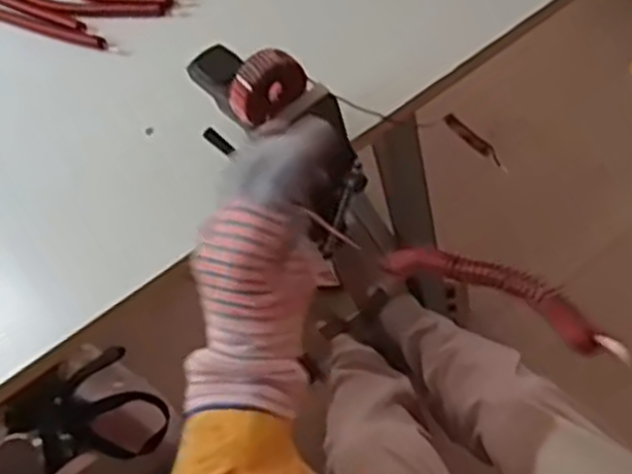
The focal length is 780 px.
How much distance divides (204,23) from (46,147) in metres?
0.17

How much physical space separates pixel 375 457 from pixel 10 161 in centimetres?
39.4

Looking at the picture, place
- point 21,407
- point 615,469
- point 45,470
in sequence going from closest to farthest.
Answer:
point 615,469, point 45,470, point 21,407

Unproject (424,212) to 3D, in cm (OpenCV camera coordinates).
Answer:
(13.5, -3.0, 95.5)

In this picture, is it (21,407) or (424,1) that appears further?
(21,407)

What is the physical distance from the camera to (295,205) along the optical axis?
0.41m

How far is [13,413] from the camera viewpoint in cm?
109.0

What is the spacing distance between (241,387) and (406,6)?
405mm

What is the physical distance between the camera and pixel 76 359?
107.9cm

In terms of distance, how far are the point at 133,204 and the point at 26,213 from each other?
86 millimetres

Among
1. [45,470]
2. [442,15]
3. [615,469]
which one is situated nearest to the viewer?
[615,469]

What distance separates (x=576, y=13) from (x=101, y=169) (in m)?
1.25

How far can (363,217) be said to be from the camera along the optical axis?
101.2cm

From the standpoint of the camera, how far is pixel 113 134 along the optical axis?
27.62 inches

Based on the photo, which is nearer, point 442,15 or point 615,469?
point 615,469

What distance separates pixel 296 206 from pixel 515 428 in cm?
42.0

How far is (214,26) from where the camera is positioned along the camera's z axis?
2.363ft

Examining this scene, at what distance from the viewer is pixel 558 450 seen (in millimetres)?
632

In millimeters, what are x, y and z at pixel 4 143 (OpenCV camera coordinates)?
(-258, -76, 709)

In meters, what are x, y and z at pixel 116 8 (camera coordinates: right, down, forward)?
(-0.173, -0.202, 0.748)

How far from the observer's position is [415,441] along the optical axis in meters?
0.70

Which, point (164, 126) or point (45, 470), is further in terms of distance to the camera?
point (45, 470)

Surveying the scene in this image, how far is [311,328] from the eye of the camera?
106.2 centimetres
